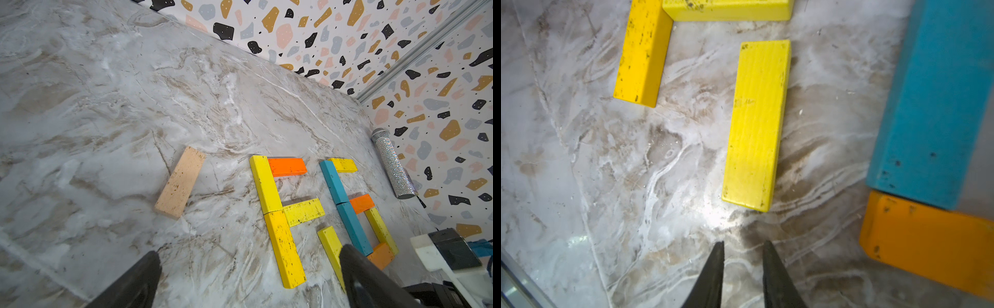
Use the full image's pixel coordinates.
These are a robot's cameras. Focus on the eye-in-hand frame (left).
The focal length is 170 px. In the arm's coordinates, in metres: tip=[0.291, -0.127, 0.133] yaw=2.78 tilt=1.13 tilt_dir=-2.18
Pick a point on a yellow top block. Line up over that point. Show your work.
Yellow top block: at (344, 164)
Going straight down, the gripper lands at: (190, 272)
Gap right in the picture ≈ 0.321 m
Gap up in the picture ≈ 0.211 m
Picture right, in the arm's axes = (cos(yaw), sin(yaw)) = (cos(2.78), sin(2.78)) = (-0.935, 0.354)
Picture up, in the arm's axes = (-sin(yaw), cos(yaw)) = (-0.354, -0.935)
Move = gap right · picture right + gap up · picture up = 0.321 · (-0.935, 0.354) + 0.211 · (-0.354, -0.935) = (-0.375, -0.084) m
New position = tip + move = (0.291, -0.127) + (-0.375, -0.084) = (-0.084, -0.211) m
Length of the move = √((-0.375)² + (-0.084)²) = 0.384 m
Lined up to begin with (within 0.02 m)? 0.384 ≥ 0.02, so no
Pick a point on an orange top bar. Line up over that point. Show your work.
Orange top bar: at (287, 167)
Going straight down, the gripper lands at: (190, 272)
Gap right in the picture ≈ 0.144 m
Gap up in the picture ≈ 0.156 m
Picture right, in the arm's axes = (cos(yaw), sin(yaw)) = (cos(2.78), sin(2.78)) = (-0.935, 0.354)
Picture up, in the arm's axes = (-sin(yaw), cos(yaw)) = (-0.354, -0.935)
Move = gap right · picture right + gap up · picture up = 0.144 · (-0.935, 0.354) + 0.156 · (-0.354, -0.935) = (-0.190, -0.095) m
New position = tip + move = (0.291, -0.127) + (-0.190, -0.095) = (0.101, -0.222) m
Length of the move = √((-0.190)² + (-0.095)²) = 0.212 m
Lined up to begin with (within 0.02 m)? 0.212 ≥ 0.02, so no
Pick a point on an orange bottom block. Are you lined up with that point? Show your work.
Orange bottom block: at (381, 255)
Going straight down, the gripper lands at: (190, 272)
Gap right in the picture ≈ 0.346 m
Gap up in the picture ≈ 0.032 m
Picture right, in the arm's axes = (cos(yaw), sin(yaw)) = (cos(2.78), sin(2.78)) = (-0.935, 0.354)
Picture up, in the arm's axes = (-sin(yaw), cos(yaw)) = (-0.354, -0.935)
Move = gap right · picture right + gap up · picture up = 0.346 · (-0.935, 0.354) + 0.032 · (-0.354, -0.935) = (-0.335, 0.093) m
New position = tip + move = (0.291, -0.127) + (-0.335, 0.093) = (-0.044, -0.034) m
Length of the move = √((-0.335)² + 0.093²) = 0.348 m
Lined up (within 0.02 m)? 0.348 ≥ 0.02, so no
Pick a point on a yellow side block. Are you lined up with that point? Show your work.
Yellow side block: at (379, 229)
Going straight down, the gripper lands at: (190, 272)
Gap right in the picture ≈ 0.376 m
Gap up in the picture ≈ 0.080 m
Picture right, in the arm's axes = (cos(yaw), sin(yaw)) = (cos(2.78), sin(2.78)) = (-0.935, 0.354)
Picture up, in the arm's axes = (-sin(yaw), cos(yaw)) = (-0.354, -0.935)
Move = gap right · picture right + gap up · picture up = 0.376 · (-0.935, 0.354) + 0.080 · (-0.354, -0.935) = (-0.380, 0.058) m
New position = tip + move = (0.291, -0.127) + (-0.380, 0.058) = (-0.089, -0.069) m
Length of the move = √((-0.380)² + 0.058²) = 0.384 m
Lined up (within 0.02 m)? 0.384 ≥ 0.02, so no
